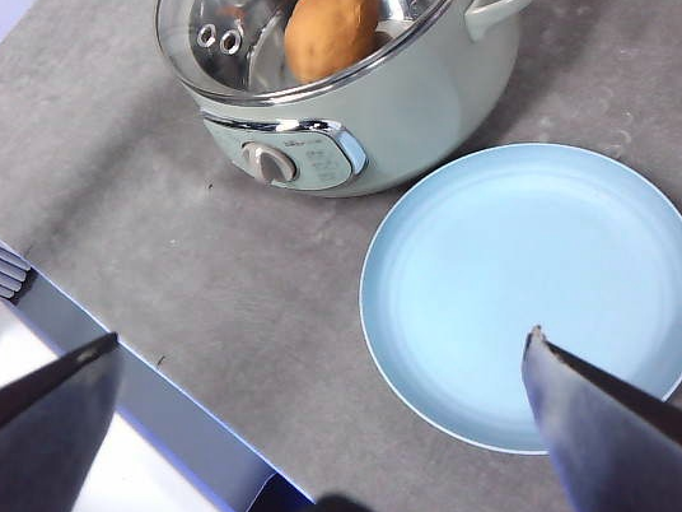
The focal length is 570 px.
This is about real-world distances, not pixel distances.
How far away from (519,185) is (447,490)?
0.666 feet

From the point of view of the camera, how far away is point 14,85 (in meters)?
0.704

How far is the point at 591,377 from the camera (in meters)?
0.111

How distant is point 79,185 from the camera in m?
0.583

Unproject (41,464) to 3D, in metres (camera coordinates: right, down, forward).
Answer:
(-0.051, 0.035, 0.097)

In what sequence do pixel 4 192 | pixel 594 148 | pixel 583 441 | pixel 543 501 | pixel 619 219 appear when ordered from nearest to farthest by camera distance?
pixel 583 441
pixel 543 501
pixel 619 219
pixel 594 148
pixel 4 192

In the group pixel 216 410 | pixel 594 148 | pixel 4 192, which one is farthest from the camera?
pixel 4 192

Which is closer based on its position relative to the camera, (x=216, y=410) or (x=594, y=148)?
(x=594, y=148)

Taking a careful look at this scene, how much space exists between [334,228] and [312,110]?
12.8cm

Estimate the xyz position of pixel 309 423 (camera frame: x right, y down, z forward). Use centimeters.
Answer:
(-2.1, 11.4, 39.4)

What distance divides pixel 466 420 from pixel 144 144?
0.409 m

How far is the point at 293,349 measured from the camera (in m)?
0.420

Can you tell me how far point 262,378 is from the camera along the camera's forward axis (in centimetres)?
42.0

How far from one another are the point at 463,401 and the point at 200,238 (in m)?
0.263

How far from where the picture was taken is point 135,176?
55.7cm

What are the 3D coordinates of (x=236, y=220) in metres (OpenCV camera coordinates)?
(-0.090, -0.030, 0.489)

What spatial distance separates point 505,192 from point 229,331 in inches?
9.07

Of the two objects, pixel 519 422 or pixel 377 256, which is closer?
pixel 519 422

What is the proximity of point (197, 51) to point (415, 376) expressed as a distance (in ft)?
0.911

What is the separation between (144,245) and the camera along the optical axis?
0.517 metres

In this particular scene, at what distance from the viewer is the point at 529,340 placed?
0.134m

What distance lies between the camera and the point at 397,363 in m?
0.376

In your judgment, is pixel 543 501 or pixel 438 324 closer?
pixel 543 501
